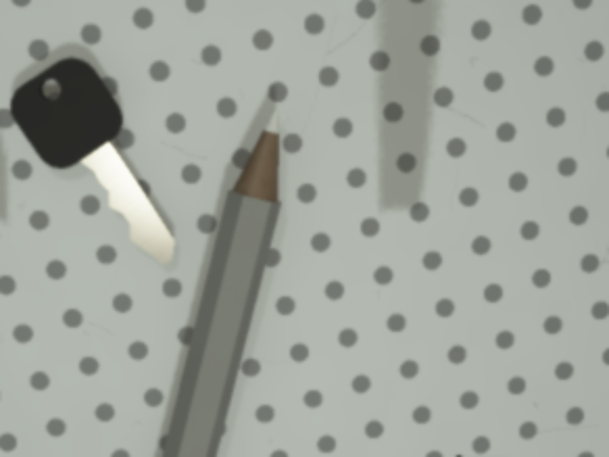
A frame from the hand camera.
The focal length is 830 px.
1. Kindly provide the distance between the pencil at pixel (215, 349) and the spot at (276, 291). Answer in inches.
Around 0.7 inches, point to point.
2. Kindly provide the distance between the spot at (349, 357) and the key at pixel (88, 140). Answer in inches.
Around 2.8 inches, point to point.
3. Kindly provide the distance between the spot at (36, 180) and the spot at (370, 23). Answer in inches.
Around 2.9 inches, point to point.
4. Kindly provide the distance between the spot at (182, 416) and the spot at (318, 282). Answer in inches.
Around 1.5 inches, point to point.
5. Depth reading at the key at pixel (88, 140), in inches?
The key at pixel (88, 140) sits about 6.2 inches away.
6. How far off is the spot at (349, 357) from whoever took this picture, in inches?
I'd say 7.0 inches.
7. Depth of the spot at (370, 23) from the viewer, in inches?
That's 6.5 inches.
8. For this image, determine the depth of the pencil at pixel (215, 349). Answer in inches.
Its depth is about 6.4 inches.
